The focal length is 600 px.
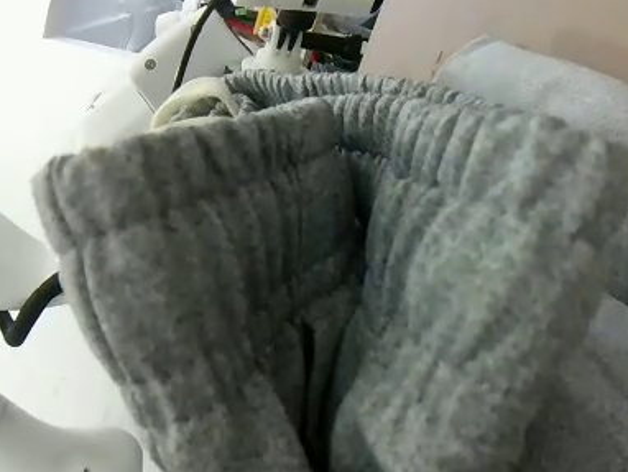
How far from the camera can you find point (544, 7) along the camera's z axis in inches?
9.73

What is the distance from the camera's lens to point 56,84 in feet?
11.879

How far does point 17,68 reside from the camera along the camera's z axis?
3.538 meters

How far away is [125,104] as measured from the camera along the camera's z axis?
0.339 meters

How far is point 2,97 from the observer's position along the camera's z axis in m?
3.569

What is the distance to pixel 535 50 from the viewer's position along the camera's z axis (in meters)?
0.248

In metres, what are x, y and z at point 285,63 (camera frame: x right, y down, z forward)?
(-0.017, -0.095, 0.319)

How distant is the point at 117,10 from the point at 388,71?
469.4cm

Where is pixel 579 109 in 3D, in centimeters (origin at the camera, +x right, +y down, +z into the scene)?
(9.3, -4.6, 19.3)

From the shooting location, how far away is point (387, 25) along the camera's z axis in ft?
2.008

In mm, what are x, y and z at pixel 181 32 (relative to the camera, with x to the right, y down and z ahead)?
(-78, -117, 326)

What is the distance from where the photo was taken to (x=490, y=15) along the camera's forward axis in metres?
0.316

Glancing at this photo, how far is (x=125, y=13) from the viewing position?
471.0 cm
